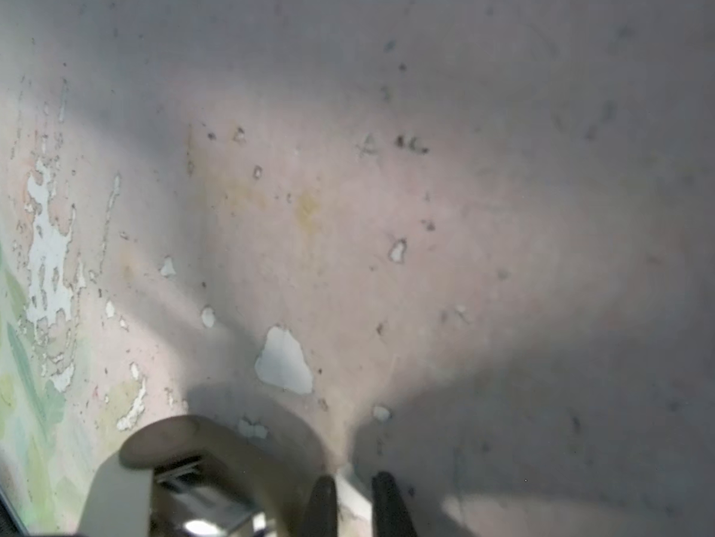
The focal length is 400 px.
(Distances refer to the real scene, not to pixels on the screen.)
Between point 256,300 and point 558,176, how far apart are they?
7.9 cm

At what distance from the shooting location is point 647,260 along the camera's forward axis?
0.06 meters

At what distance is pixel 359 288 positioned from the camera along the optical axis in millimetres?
91

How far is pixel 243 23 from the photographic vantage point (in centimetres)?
9.8

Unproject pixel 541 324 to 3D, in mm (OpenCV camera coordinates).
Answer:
(32, 9, 71)

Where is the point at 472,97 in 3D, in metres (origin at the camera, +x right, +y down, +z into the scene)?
(0.020, -0.028, 0.071)

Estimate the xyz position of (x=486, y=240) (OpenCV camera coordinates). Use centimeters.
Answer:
(2.4, -0.5, 7.4)

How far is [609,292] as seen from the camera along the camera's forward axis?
0.07 meters

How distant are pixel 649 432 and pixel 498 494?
30 mm

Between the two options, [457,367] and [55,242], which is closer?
[457,367]

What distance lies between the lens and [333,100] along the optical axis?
0.09m

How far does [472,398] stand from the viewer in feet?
0.27

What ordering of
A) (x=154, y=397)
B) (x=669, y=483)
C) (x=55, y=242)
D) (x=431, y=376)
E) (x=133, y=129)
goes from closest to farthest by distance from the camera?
1. (x=669, y=483)
2. (x=431, y=376)
3. (x=133, y=129)
4. (x=154, y=397)
5. (x=55, y=242)

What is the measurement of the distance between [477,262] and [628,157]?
28 millimetres

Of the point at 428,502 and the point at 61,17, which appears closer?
the point at 428,502

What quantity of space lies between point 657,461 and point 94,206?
0.18m

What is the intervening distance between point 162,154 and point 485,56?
0.10 metres

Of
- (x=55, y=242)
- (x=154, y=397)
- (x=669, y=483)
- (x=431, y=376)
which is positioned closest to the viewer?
(x=669, y=483)

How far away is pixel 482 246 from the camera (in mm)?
75

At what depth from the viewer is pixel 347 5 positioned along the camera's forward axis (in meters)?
0.08

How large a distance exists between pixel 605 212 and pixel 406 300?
39 mm

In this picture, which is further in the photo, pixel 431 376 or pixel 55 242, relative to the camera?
pixel 55 242

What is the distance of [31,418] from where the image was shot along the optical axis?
9.47 inches
